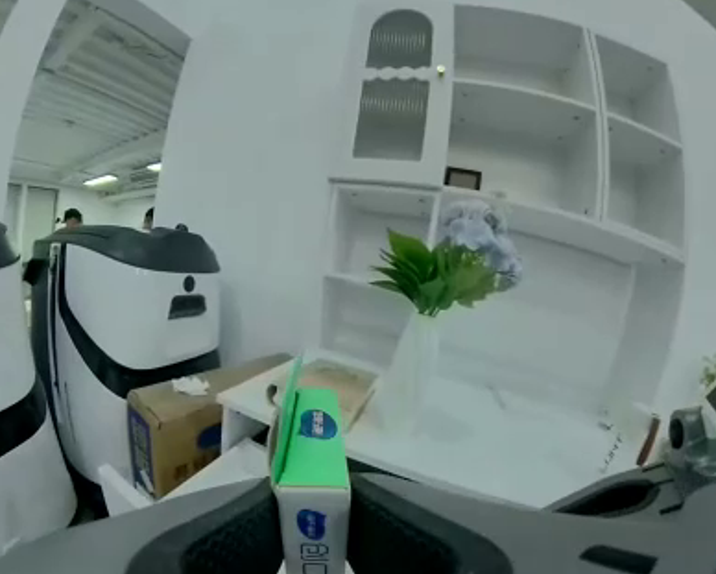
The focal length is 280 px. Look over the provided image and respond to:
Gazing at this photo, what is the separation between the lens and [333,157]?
76.6cm

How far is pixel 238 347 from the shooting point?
111.5 centimetres

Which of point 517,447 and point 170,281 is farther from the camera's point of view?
point 170,281

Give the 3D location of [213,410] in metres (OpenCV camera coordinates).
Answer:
(-0.326, 0.276, 0.532)

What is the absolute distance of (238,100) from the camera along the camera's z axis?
1151mm

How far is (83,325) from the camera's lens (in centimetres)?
53.5

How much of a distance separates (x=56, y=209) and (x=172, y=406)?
5.996m

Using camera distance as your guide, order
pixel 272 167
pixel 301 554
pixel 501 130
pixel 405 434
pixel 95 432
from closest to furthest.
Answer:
pixel 301 554 → pixel 405 434 → pixel 95 432 → pixel 501 130 → pixel 272 167

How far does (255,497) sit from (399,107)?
2.867ft

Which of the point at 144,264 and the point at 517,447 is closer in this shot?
the point at 517,447

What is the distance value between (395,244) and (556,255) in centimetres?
73.5

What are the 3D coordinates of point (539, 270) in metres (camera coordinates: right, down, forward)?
(0.586, -0.071, 0.867)

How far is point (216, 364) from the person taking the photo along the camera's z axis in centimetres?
96.3

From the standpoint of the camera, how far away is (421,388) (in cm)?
42.4

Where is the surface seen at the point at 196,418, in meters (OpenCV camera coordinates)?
(-0.347, 0.278, 0.491)

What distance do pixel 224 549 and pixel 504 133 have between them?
1.142 m

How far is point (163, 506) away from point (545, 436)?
745 millimetres

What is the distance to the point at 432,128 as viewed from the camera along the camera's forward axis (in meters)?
0.703

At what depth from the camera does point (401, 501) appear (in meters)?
0.071

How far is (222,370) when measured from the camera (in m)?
0.715

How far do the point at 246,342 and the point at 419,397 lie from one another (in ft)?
2.942

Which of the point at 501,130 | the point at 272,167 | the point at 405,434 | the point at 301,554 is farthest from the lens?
the point at 272,167

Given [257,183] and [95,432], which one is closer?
[95,432]
